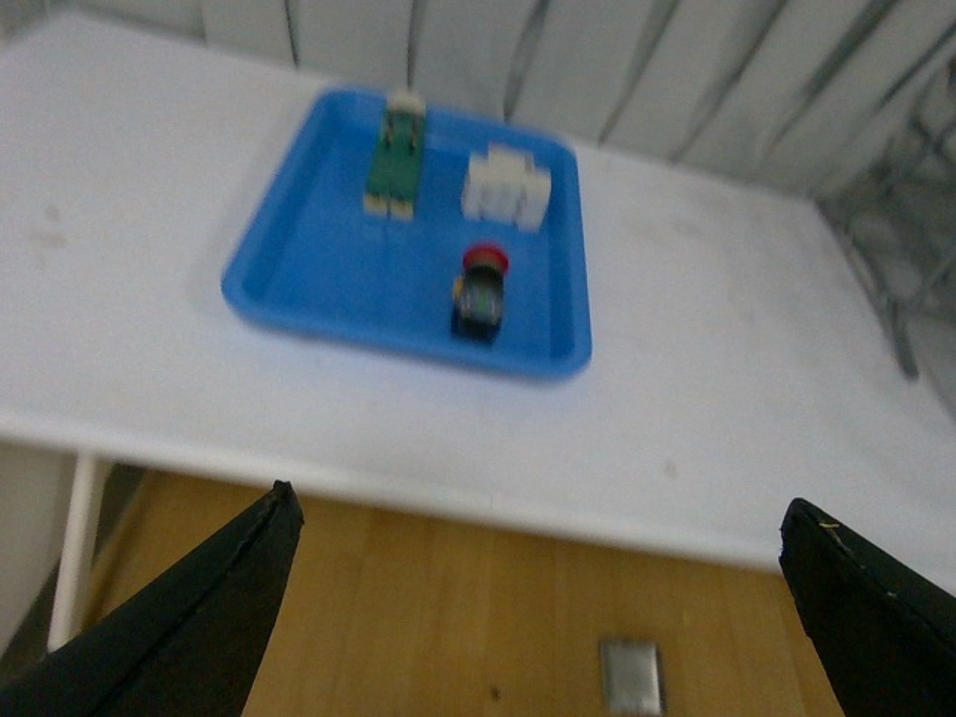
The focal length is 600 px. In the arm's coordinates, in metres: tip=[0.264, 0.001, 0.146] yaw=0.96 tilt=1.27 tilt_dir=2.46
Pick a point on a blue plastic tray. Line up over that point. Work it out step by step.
Blue plastic tray: at (320, 268)
Going straight down, the gripper lands: below the image
Offset right in the image ≈ -0.083 m
Offset up in the image ≈ 0.324 m
Image right, in the arm's axes = (cos(yaw), sin(yaw)) = (cos(0.96), sin(0.96)) = (0.574, 0.819)
Image up, in the arm's axes = (-sin(yaw), cos(yaw)) = (-0.819, 0.574)
Move = offset right × image right + offset up × image up = -0.083 × (0.574, 0.819) + 0.324 × (-0.819, 0.574) = (-0.313, 0.118) m
Goal = tip + move = (0.264, 0.001) + (-0.313, 0.118) = (-0.049, 0.119) m
Length of the move = √((-0.313)² + 0.118²) = 0.335 m
Lined up before moving (within 0.02 m)? 0.335 ≥ 0.02, so no
